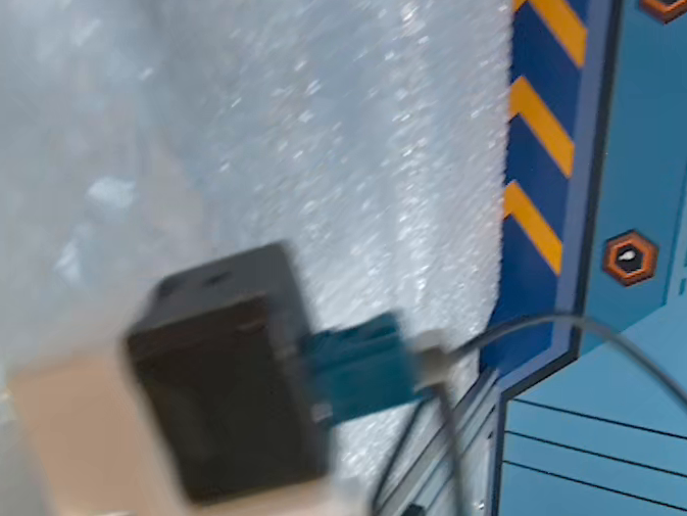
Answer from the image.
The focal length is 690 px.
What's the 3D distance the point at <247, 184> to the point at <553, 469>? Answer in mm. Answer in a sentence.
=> They're about 547 mm apart.
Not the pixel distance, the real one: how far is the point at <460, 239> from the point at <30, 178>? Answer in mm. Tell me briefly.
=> approx 366 mm
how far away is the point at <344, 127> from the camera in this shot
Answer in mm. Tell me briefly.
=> Close to 330 mm.
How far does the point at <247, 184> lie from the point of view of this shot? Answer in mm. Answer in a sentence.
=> The depth is 271 mm.
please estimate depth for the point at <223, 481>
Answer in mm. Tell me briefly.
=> Approximately 102 mm.
